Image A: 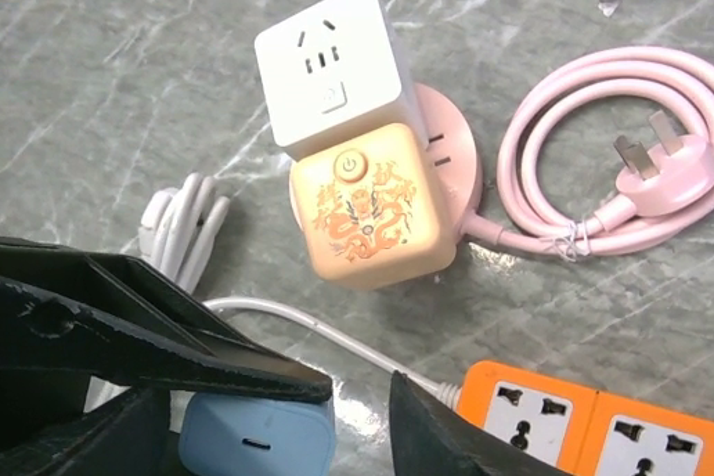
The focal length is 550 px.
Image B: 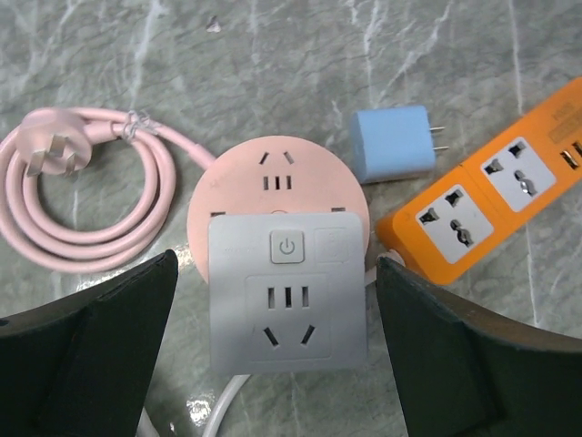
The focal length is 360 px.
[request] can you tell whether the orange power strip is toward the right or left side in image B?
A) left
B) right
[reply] B
